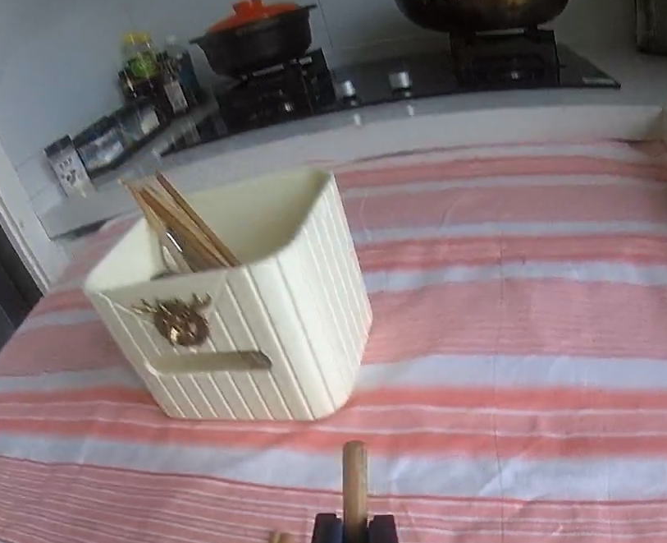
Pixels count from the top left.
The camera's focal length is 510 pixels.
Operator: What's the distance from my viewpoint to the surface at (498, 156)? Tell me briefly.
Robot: I'd say 608 mm.
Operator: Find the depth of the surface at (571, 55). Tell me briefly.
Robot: 836 mm.
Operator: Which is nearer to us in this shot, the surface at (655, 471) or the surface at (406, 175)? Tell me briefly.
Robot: the surface at (655, 471)
